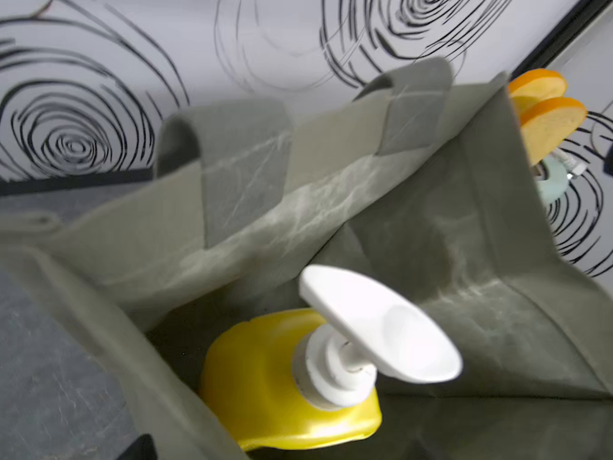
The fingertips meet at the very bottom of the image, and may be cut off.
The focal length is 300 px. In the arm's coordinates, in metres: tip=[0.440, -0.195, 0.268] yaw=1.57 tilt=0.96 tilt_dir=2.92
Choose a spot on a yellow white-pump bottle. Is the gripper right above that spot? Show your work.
Yellow white-pump bottle: at (287, 390)
Where the gripper would land: (241, 440)
Offset right in the picture ≈ 0.019 m
Offset up in the picture ≈ 0.021 m
Picture right, in the arm's axes = (cos(yaw), sin(yaw)) = (cos(1.57), sin(1.57)) = (0.001, 1.000)
Picture up, in the arm's axes = (-sin(yaw), cos(yaw)) = (-1.000, 0.001)
Move = offset right × picture right + offset up × picture up = 0.019 × (0.001, 1.000) + 0.021 × (-1.000, 0.001) = (-0.021, 0.019) m
New position = tip + move = (0.440, -0.195) + (-0.021, 0.019) = (0.419, -0.176) m
Length of the move = √((-0.021)² + 0.019²) = 0.028 m
Lined up (within 0.02 m)? 0.028 ≥ 0.02, so no
